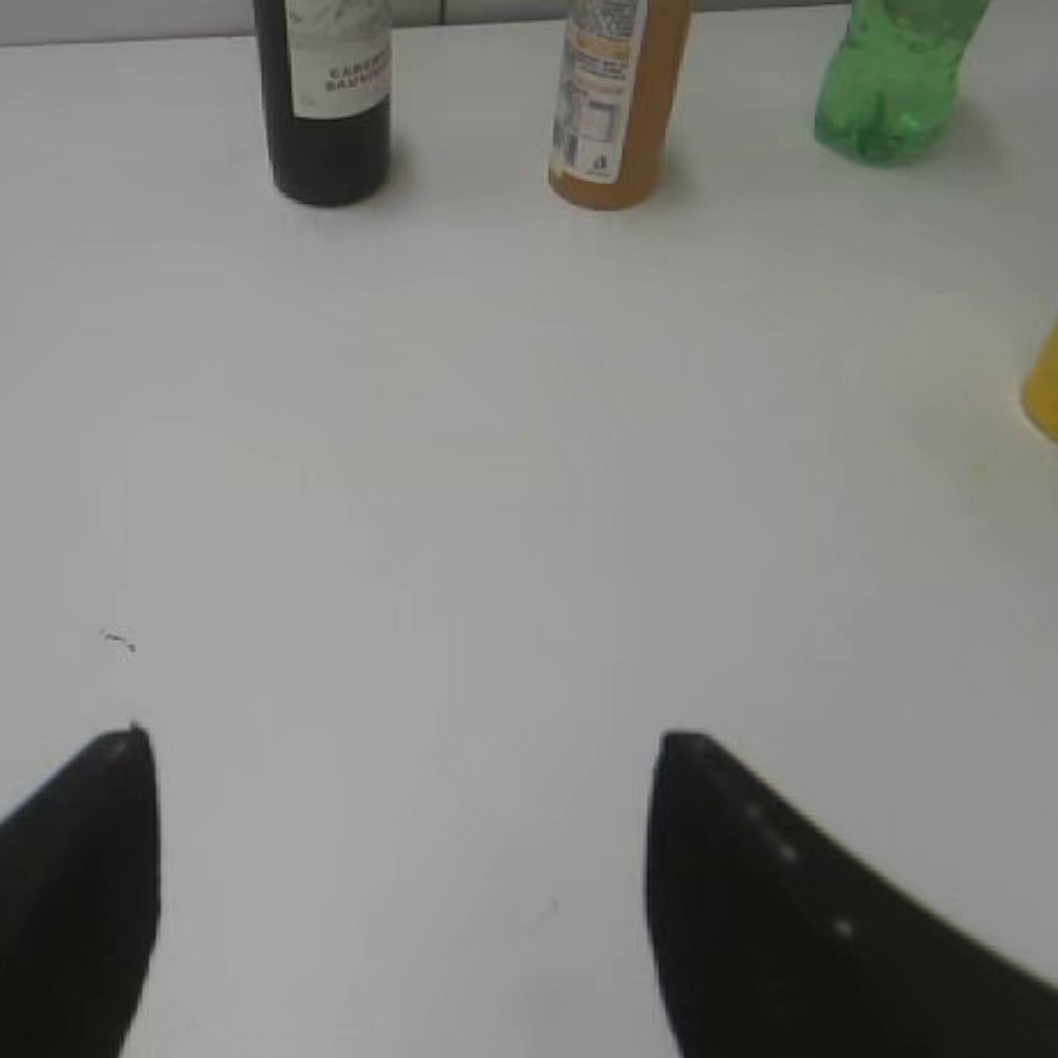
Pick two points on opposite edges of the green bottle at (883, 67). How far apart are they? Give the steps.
Physical span ≈ 5.9 cm
Edges: (836, 52), (958, 93)
Span in pixels = sqrt((958 - 836)^2 + (93 - 52)^2) = 129 px
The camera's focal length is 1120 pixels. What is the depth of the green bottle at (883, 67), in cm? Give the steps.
Depth = focal length * physical span / span in pixels = 1120 * 5.9 / 129 = 51.2 cm
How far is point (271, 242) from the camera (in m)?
0.531
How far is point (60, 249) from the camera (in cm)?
52.5
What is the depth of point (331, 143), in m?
0.522
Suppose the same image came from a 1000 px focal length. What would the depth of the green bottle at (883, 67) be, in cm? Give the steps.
Depth = focal length * physical span / span in pixels = 1000 * 5.9 / 129 = 45.7 cm
